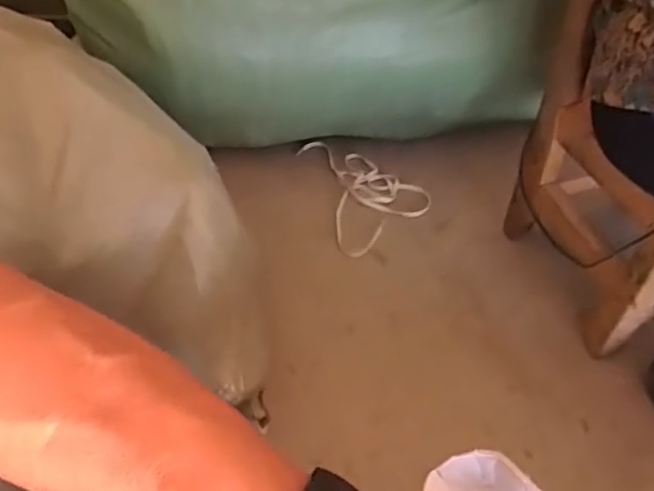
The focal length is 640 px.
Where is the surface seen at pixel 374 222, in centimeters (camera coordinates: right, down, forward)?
(8.0, -3.8, 107.1)

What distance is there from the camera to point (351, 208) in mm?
1088

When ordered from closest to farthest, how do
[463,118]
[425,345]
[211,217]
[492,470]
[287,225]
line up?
[492,470], [211,217], [425,345], [287,225], [463,118]

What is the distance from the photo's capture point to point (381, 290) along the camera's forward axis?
0.97 m

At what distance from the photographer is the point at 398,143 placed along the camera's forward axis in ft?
3.97

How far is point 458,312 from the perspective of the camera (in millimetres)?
934

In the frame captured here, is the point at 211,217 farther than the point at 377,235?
No

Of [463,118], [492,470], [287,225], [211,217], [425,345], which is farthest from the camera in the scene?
[463,118]

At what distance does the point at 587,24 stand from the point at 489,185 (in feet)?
1.31

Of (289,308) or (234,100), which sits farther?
(234,100)

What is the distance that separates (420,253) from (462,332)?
161 mm

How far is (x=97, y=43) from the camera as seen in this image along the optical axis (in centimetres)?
99.6

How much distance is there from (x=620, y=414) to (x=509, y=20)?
590 millimetres

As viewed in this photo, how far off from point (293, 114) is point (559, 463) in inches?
25.90

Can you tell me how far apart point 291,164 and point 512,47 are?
0.42 metres

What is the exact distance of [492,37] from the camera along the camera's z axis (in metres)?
0.99

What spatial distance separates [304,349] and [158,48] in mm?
497

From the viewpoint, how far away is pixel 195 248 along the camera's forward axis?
0.61 meters

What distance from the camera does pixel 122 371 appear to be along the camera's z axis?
8.07 inches

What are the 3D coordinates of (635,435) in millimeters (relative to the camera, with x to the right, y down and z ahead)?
(396, 244, 818)

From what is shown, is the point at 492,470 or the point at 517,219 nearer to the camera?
the point at 492,470

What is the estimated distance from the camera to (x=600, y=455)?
0.80 m

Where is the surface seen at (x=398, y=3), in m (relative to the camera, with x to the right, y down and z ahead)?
(0.104, -0.352, 0.929)
